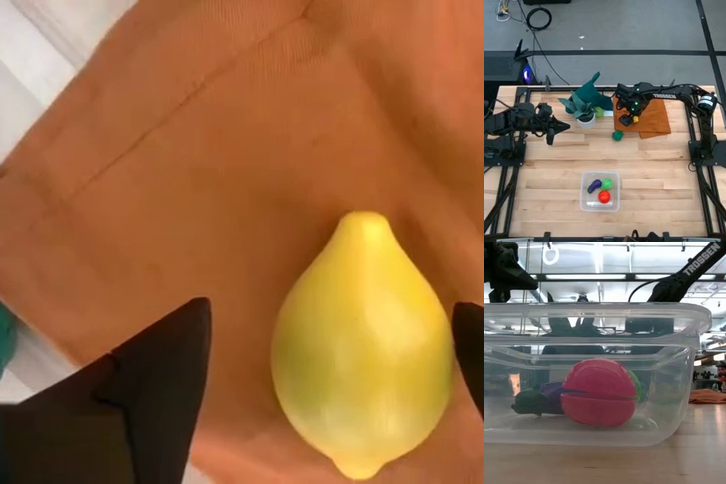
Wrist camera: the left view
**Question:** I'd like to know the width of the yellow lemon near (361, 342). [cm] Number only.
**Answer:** 4.8

